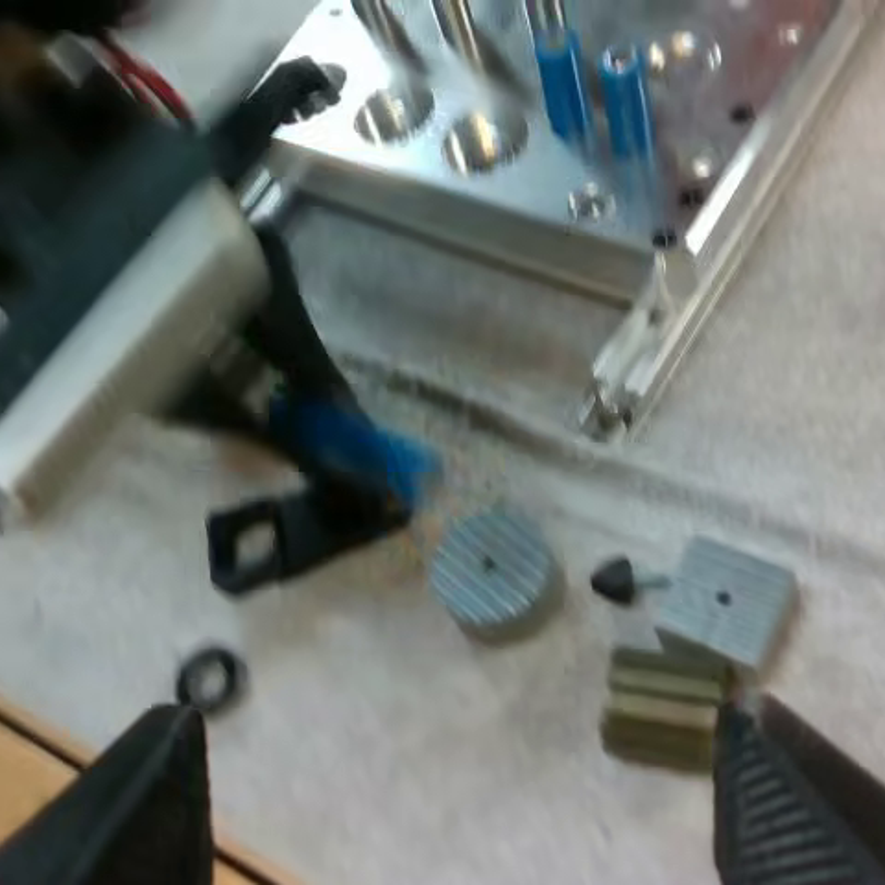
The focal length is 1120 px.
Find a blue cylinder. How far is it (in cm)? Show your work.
Location: (622, 65)
Edges: (617, 47), (636, 156)
Apparent size = √((636 − 617)² + (156 − 47)²) = 111 px
True size ≈ 4.6 cm
Depth = focal length × true size ÷ apparent size = 1120 × 4.6 ÷ 111 = 46.4 cm
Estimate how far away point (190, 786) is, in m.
0.11
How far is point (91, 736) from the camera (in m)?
0.49
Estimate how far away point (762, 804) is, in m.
0.10
